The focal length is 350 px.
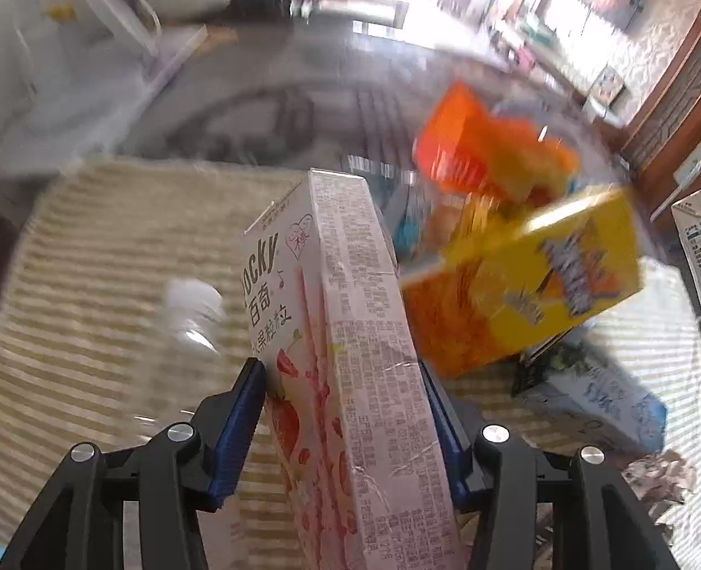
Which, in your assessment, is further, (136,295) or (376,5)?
(376,5)

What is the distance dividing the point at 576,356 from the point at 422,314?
0.361 feet

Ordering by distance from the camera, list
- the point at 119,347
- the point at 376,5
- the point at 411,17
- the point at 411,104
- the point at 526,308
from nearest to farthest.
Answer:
the point at 526,308
the point at 119,347
the point at 411,104
the point at 376,5
the point at 411,17

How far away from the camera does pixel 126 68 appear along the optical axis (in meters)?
0.271

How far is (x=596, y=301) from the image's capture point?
12.9 cm

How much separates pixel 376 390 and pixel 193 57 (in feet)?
1.491

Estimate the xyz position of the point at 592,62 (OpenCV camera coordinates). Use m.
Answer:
(2.166, -1.950, 1.991)

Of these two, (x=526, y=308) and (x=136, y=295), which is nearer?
(x=526, y=308)

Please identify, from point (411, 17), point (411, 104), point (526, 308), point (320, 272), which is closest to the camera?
point (320, 272)

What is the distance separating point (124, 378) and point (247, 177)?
0.548 ft

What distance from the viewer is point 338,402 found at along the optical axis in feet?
0.261

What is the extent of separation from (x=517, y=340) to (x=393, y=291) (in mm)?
84

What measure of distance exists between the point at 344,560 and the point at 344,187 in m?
0.115

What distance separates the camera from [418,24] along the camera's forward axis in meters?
2.719

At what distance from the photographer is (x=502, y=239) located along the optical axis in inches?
5.36

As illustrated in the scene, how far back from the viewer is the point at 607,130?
1.834 metres

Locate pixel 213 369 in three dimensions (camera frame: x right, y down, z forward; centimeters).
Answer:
(-7.4, 4.6, 17.2)

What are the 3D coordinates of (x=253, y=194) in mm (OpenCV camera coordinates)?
(-70, -66, 238)

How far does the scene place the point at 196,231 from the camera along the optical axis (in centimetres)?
21.2

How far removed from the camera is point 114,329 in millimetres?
168

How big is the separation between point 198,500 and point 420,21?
399.6cm

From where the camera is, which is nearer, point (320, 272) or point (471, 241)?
point (320, 272)

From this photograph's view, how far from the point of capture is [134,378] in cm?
15.9
